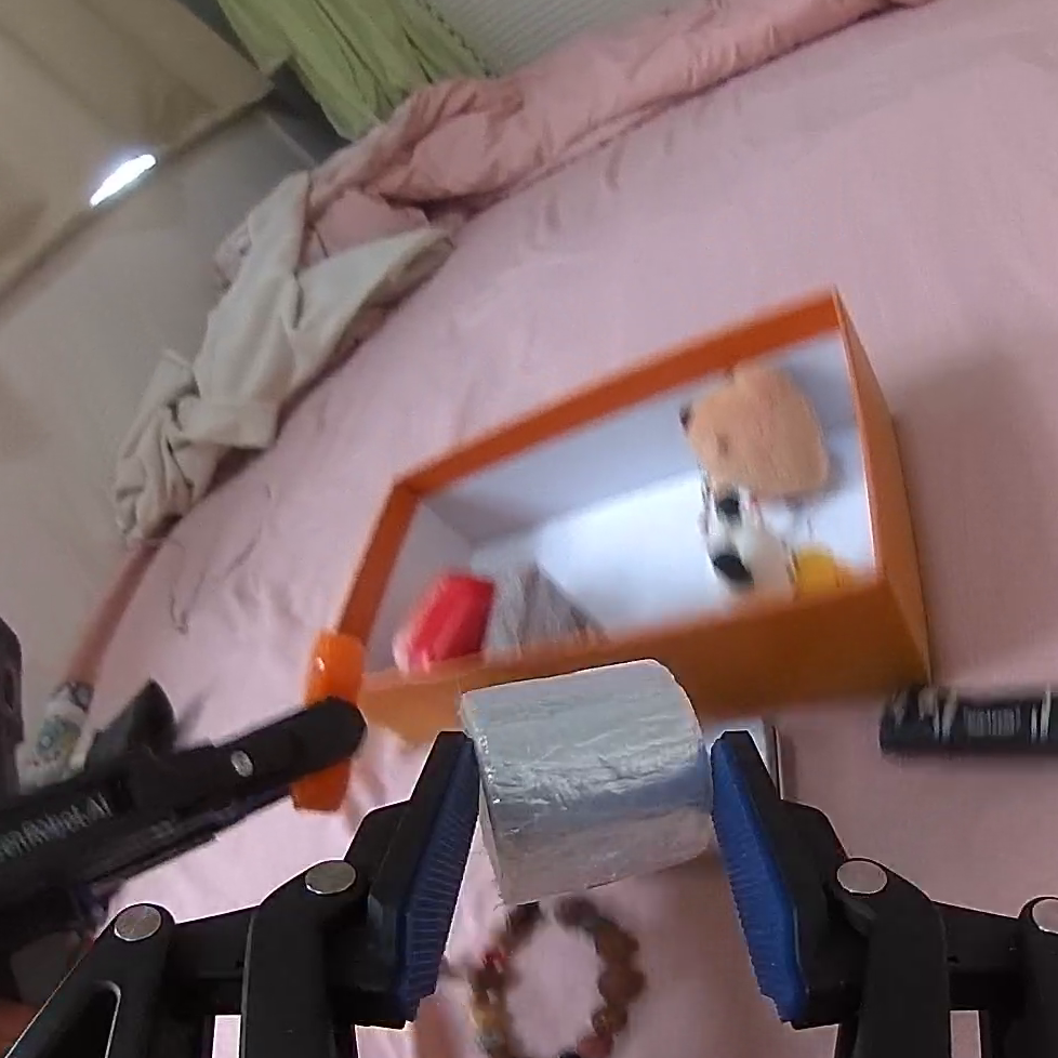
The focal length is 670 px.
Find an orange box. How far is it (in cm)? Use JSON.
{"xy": [590, 490], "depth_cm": 32.3}
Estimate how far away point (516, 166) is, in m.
0.954
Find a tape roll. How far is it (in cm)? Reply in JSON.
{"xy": [595, 763], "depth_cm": 11.5}
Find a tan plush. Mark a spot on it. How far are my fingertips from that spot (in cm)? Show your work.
Where the fingertips would meet: pixel (596, 762), depth ≈ 12.9 cm
Tan plush: pixel (752, 431), depth ≈ 23.6 cm
Ahead = object depth − fingertip depth = 23.6 − 12.9 = 10.7 cm
Right of the fingertips ≈ 5.8 cm
Down from the fingertips ≈ -9.1 cm
Distance = √(ahead² + right² + down²) = √(10.7² + 5.8² + (-9.1)²) = 15.2 cm
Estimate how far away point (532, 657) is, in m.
0.205
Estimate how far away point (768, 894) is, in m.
0.075
